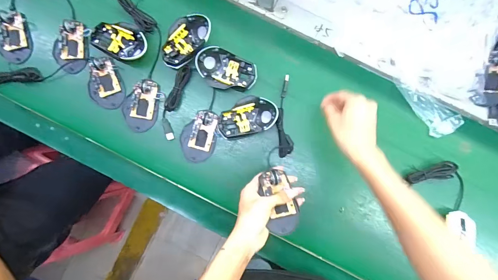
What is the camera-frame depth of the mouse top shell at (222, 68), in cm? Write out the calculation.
Edges: (195, 56), (253, 84)
Real size across the line of sight ≈ 13.3 cm
Apparent size = √((253 − 195)² + (84 − 56)²) = 64 px
Focal length ≈ 270 px
Depth = focal length × real size ÷ apparent size = 270 × 13.3 ÷ 64 = 56.1 cm
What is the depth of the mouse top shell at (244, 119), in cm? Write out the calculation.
Edges: (218, 128), (278, 108)
Real size across the line of sight ≈ 13.0 cm
Apparent size = √((278 − 218)² + (128 − 108)²) = 63 px
Depth = focal length × real size ÷ apparent size = 270 × 13.0 ÷ 63 = 55.7 cm
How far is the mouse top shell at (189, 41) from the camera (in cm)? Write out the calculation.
Edges: (204, 15), (166, 65)
Real size across the line of sight ≈ 13.1 cm
Apparent size = √((204 − 166)² + (65 − 15)²) = 63 px
Depth = focal length × real size ÷ apparent size = 270 × 13.1 ÷ 63 = 56.1 cm
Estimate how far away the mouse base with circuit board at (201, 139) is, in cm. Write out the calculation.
Edges: (199, 110), (198, 162)
Real size across the line of sight ≈ 10.9 cm
Apparent size = √((199 − 198)² + (162 − 110)²) = 52 px
Depth = focal length × real size ÷ apparent size = 270 × 10.9 ÷ 52 = 56.6 cm
